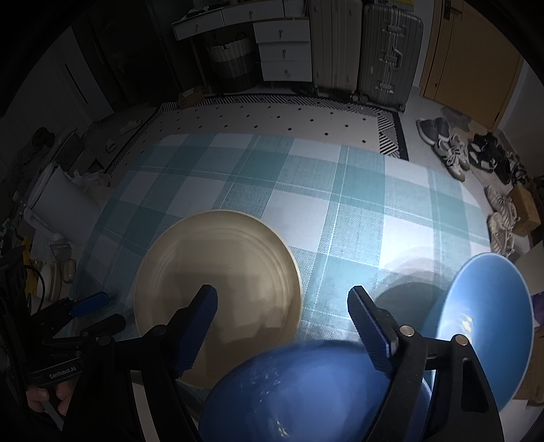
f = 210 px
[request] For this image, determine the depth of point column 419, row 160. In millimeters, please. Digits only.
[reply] 938
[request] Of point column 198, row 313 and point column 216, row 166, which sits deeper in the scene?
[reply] point column 216, row 166
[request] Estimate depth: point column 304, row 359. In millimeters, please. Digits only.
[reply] 114
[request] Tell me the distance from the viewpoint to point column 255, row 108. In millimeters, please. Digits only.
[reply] 1251
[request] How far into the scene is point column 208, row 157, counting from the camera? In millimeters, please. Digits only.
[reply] 343
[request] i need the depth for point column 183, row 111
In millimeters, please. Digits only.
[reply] 1393
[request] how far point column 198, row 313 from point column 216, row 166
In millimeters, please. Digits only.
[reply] 298
